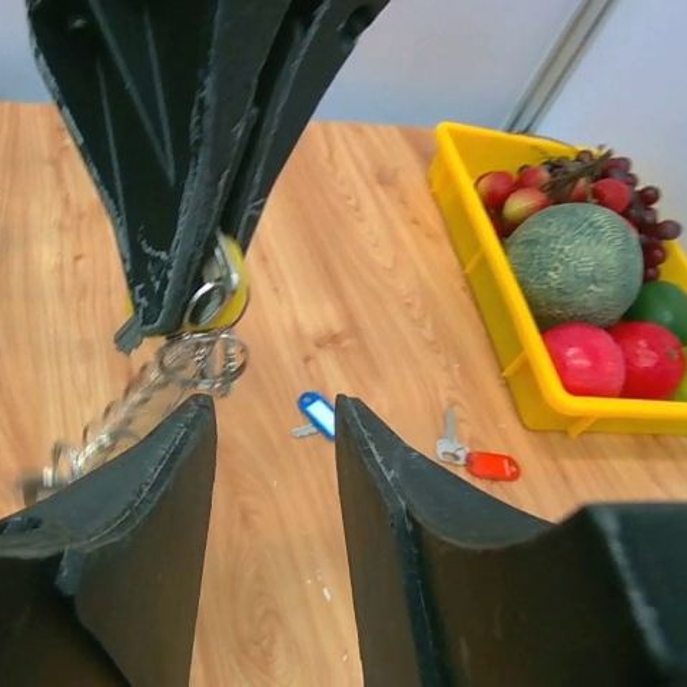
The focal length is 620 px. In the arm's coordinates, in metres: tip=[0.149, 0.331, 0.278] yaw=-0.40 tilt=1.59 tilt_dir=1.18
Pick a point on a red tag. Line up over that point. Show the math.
Red tag: pixel (491, 465)
Going straight down, the gripper lands at: (147, 670)
Gap right in the image ≈ 0.244 m
Gap up in the image ≈ 0.157 m
Image right, in the arm's axes = (cos(yaw), sin(yaw)) = (cos(-0.40), sin(-0.40)) = (0.921, -0.389)
Image up, in the arm's axes = (-sin(yaw), cos(yaw)) = (0.389, 0.921)
Move = gap right · image right + gap up · image up = 0.244 · (0.921, -0.389) + 0.157 · (0.389, 0.921) = (0.286, 0.050) m
Goal = tip + move = (0.149, 0.331) + (0.286, 0.050) = (0.435, 0.381) m
Distance to move = √(0.286² + 0.050²) = 0.290 m
Lined up to begin with (within 0.02 m)? 0.290 ≥ 0.02, so no
